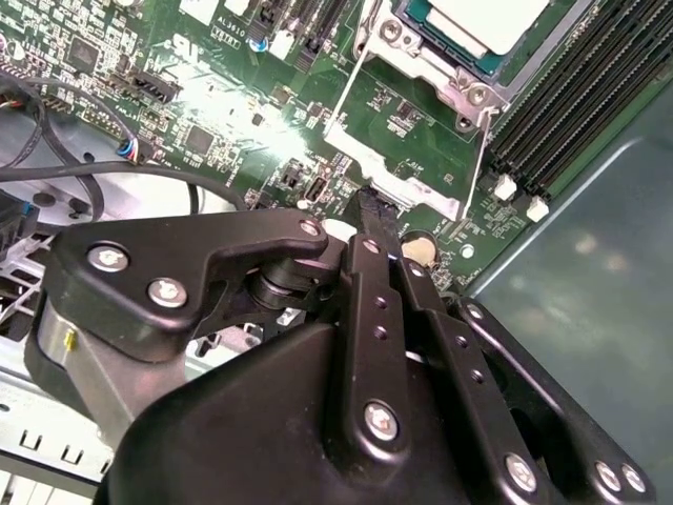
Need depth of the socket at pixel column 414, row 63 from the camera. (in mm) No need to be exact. 172 millimeters.
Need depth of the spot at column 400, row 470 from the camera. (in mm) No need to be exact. 64 millimeters.
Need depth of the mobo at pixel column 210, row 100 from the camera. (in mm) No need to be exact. 188 millimeters.
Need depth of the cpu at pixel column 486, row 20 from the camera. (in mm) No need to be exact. 161 millimeters.
